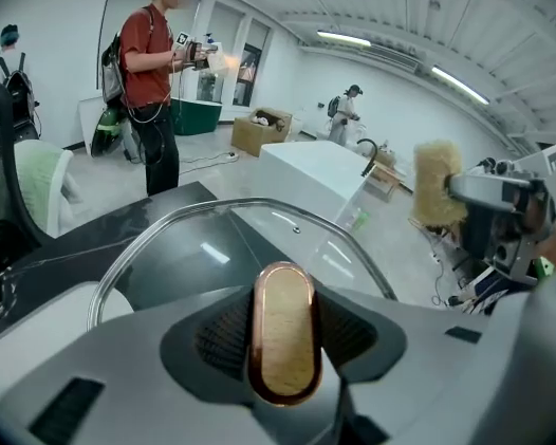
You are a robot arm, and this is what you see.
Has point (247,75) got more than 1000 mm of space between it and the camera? Yep.
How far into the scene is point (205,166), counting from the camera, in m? Around 1.734 m.
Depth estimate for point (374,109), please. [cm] Around 291.2 cm.
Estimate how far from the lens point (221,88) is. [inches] Around 107.4 in.
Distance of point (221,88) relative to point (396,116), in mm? Around 4135 mm.
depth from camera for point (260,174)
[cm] Around 117.1 cm.
